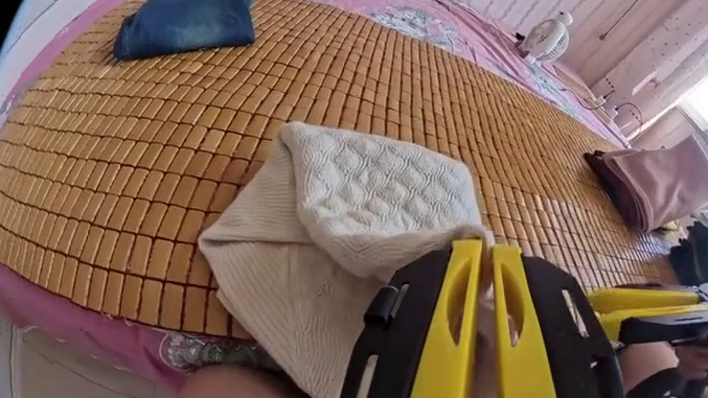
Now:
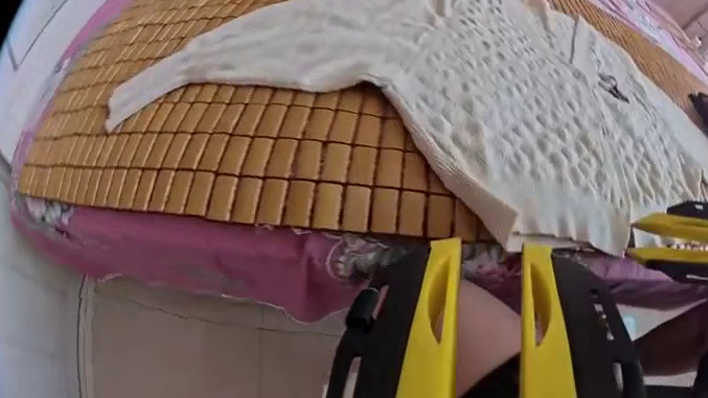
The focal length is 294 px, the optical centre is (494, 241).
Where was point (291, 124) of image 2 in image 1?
[132, 218]
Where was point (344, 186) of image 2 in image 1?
[163, 283]
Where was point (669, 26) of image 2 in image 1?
[575, 87]
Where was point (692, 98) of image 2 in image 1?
[587, 158]
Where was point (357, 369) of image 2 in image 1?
on the gripper
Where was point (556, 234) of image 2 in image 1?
hidden
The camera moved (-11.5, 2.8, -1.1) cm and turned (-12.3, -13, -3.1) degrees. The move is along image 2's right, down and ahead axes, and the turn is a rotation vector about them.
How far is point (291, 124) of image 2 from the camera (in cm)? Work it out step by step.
Same point in image 1: (132, 218)
Lens distortion: too large to triangulate
Depth by eye ≈ 21.6 cm
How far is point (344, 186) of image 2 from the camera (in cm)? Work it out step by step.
Same point in image 1: (163, 283)
Lens distortion: too large to triangulate
Depth by eye ≈ 22.4 cm
